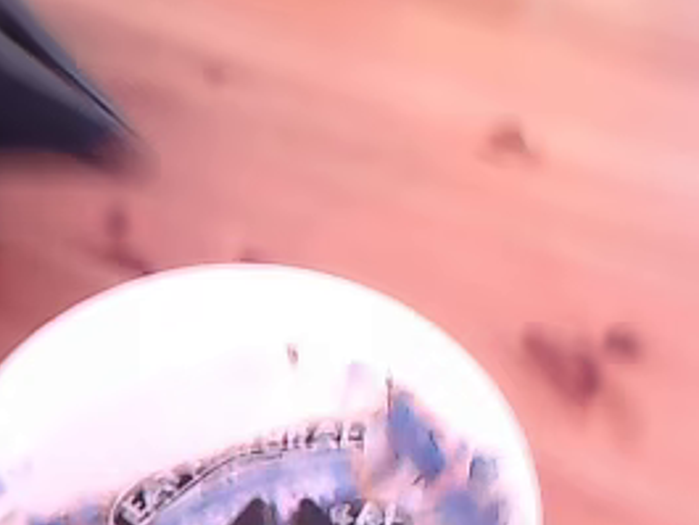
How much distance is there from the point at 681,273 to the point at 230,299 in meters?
0.20

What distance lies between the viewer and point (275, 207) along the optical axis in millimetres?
528

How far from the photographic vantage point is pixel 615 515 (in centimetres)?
43.1

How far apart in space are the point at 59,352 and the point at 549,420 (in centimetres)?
18.6

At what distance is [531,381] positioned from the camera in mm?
470

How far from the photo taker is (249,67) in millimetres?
597

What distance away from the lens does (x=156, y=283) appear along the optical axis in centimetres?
44.0

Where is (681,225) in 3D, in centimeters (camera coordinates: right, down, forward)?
(14.5, -1.6, 53.7)

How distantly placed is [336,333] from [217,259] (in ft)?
0.27

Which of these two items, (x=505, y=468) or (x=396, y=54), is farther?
(x=396, y=54)

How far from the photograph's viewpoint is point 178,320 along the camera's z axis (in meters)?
0.44

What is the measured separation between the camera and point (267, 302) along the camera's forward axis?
0.45 metres

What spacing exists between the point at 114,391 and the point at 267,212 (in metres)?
0.13

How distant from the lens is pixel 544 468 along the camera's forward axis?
44.3cm

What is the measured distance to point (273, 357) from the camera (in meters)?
0.45

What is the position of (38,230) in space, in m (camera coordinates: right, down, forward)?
(-0.135, -0.014, 0.510)

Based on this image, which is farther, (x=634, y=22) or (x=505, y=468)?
(x=634, y=22)

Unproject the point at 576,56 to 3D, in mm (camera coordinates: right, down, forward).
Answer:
(114, -104, 618)

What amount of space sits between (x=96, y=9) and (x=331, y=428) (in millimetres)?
298

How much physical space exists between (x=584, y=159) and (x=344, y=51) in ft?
0.44
